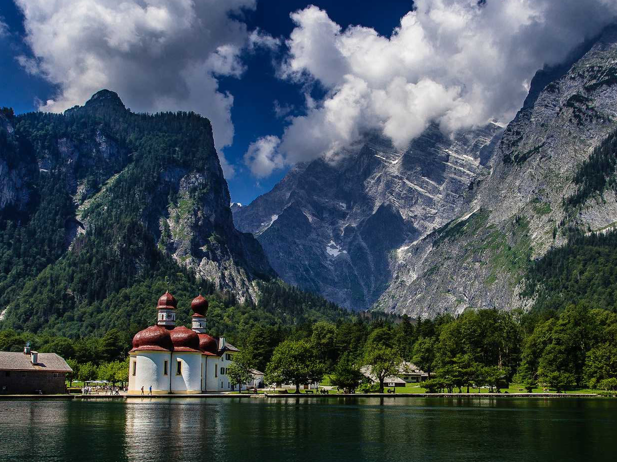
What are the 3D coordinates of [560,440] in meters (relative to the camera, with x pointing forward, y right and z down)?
(44.68, 18.73, 15.67)

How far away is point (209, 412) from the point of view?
7040 cm

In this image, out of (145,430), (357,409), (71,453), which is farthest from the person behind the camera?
(357,409)

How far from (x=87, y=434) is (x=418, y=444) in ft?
87.1

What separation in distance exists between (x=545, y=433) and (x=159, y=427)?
33449 mm

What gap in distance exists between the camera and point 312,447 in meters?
41.6

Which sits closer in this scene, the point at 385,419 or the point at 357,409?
the point at 385,419

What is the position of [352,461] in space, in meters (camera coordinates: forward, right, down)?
(36.40, 2.67, 14.04)

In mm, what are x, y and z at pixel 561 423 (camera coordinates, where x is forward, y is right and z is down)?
(57060, 24098, 18368)

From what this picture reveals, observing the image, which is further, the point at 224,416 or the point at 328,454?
the point at 224,416

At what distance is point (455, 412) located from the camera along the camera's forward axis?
2764 inches

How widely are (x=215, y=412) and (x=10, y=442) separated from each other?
29.8 metres

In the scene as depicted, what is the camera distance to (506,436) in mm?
47524

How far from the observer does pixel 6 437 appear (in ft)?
151

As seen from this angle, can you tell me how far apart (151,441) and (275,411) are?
29.4 metres

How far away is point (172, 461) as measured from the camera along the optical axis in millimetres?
35646

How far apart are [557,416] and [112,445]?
47.0 m

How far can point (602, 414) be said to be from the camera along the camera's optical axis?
65965 mm

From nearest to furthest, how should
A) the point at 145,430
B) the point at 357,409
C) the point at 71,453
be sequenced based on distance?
the point at 71,453
the point at 145,430
the point at 357,409

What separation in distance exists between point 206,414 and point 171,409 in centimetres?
941

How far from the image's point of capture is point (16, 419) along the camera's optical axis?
199 ft

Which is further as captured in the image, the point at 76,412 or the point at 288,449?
the point at 76,412

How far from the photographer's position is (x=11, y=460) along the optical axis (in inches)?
1410
